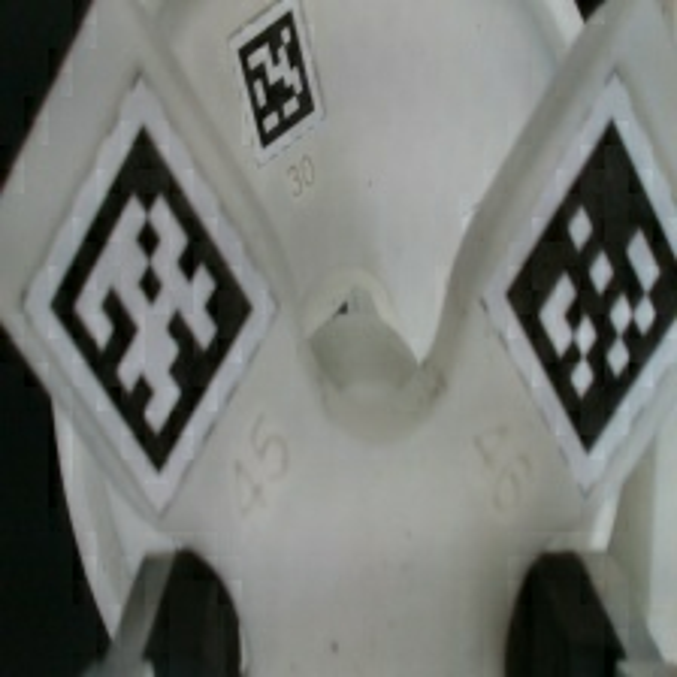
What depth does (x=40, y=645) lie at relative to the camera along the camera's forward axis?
19.0 cm

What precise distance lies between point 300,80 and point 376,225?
38 millimetres

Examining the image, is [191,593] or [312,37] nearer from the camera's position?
[191,593]

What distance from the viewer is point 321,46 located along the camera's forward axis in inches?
6.35

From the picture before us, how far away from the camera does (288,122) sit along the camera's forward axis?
16.4 cm

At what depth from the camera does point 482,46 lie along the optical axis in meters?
0.162

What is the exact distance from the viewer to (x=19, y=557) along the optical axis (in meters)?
0.186

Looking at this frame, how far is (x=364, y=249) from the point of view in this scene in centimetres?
16.9

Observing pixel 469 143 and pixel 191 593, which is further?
pixel 469 143

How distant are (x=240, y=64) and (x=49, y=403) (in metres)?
0.102

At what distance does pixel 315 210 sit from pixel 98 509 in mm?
97

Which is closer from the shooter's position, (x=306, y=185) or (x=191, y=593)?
(x=191, y=593)

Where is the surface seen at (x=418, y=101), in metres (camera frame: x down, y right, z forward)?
(-0.045, 0.026, 0.164)

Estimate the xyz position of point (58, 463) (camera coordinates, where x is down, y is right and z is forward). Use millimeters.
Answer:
(28, -108, 182)

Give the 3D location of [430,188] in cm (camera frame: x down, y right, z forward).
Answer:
(-2.8, 3.1, 16.7)

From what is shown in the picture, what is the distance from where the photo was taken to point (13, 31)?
163mm

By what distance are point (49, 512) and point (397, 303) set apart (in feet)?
0.459

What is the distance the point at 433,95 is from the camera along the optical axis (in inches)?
6.45

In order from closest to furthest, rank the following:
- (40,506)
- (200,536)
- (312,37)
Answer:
(200,536)
(312,37)
(40,506)

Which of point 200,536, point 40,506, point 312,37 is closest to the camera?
point 200,536

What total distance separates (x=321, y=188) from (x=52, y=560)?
132 mm

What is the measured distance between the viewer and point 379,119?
0.165m

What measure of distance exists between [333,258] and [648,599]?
126 millimetres
